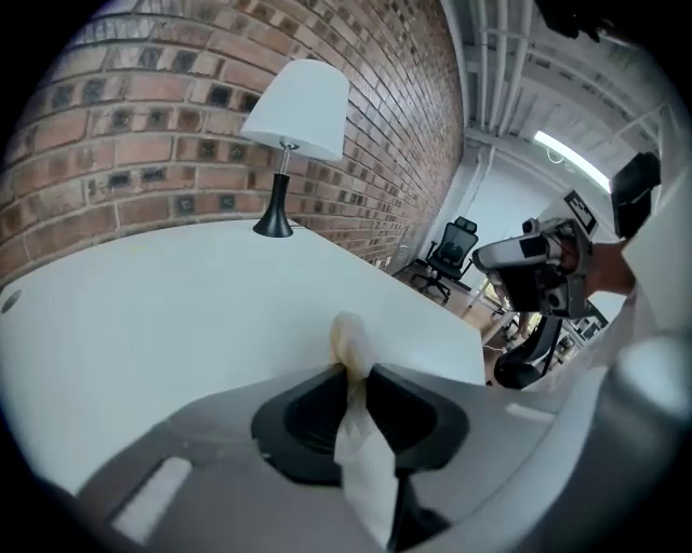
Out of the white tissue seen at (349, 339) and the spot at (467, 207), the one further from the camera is the spot at (467, 207).
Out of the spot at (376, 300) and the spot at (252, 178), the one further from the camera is the spot at (252, 178).
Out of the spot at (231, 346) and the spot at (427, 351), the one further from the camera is the spot at (427, 351).
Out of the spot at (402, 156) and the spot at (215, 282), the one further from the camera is the spot at (402, 156).
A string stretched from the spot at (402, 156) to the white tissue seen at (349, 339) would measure 43 inches.
